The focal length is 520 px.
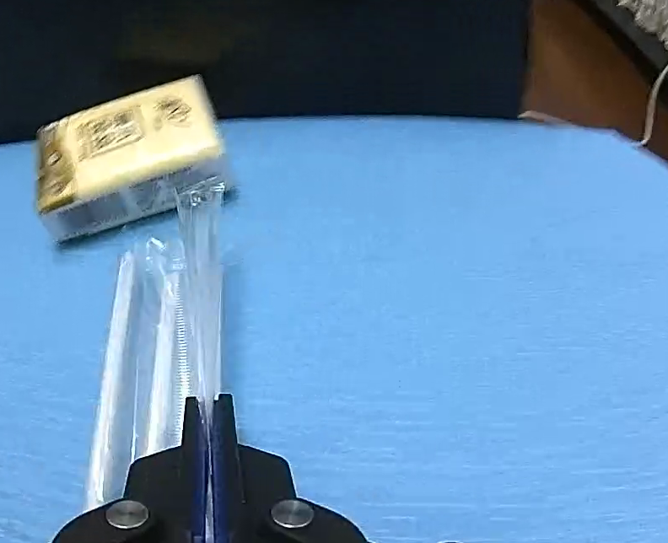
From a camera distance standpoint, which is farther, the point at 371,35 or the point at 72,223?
the point at 371,35

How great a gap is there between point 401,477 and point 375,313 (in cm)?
5.2

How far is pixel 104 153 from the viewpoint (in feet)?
0.57

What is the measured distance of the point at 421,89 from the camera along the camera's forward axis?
21.3 centimetres

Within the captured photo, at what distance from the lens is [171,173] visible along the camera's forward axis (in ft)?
0.58

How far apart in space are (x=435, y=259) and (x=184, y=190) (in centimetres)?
9.3

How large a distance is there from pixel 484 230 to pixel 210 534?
0.14 metres

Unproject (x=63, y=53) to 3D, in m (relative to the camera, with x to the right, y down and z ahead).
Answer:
(-0.117, -0.102, 0.198)

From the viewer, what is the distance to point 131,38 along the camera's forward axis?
0.640 ft

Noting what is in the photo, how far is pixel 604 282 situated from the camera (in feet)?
0.54

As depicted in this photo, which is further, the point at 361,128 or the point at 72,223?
the point at 361,128

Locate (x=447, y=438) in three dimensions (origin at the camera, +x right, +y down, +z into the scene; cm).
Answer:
(3.1, 4.3, 13.0)

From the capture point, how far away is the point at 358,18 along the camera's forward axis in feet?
0.62

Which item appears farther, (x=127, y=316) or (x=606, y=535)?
(x=127, y=316)

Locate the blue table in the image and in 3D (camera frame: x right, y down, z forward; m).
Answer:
(460, 325), at (0.039, 0.016, 0.153)

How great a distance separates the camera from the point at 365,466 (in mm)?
125

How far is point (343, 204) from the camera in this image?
0.619 ft

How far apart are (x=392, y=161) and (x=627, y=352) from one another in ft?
0.38

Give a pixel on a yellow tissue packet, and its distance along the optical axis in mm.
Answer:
(127, 165), 172 mm
